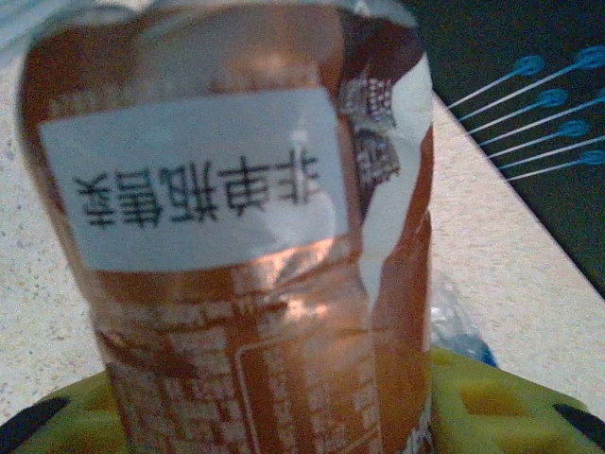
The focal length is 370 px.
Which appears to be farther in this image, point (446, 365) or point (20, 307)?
point (20, 307)

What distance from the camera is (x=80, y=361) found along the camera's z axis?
0.730ft

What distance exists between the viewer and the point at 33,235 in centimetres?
21.9

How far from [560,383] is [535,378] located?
0.044m

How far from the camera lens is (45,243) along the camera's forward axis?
0.221 metres

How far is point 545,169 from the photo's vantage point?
37.3 cm

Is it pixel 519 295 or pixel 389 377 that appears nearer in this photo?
pixel 389 377

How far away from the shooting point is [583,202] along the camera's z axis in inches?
14.92

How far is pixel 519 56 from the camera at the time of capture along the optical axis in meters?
0.305

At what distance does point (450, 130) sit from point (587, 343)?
1.033 feet

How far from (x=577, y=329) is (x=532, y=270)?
0.104 metres

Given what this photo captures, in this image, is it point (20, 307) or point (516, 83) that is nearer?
point (20, 307)

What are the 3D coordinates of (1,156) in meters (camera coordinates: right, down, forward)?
(-0.179, -0.041, 0.216)

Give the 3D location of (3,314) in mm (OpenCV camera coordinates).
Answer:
(-172, 51, 209)

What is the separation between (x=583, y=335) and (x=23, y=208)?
0.571 metres

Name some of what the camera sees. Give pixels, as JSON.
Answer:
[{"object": "brown bottle", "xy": [236, 236]}]

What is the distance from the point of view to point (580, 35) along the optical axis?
0.270m

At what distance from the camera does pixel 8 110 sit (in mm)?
220
